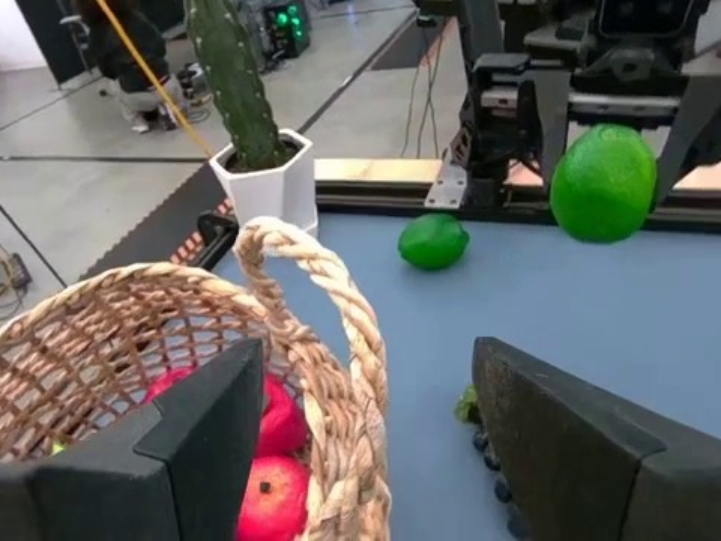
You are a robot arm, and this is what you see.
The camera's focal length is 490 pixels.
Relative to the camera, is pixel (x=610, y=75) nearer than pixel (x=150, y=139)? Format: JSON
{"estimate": true}

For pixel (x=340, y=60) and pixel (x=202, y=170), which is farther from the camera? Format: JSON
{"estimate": "pixel (x=340, y=60)"}

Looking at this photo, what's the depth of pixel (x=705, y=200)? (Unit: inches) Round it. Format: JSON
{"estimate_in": 25}

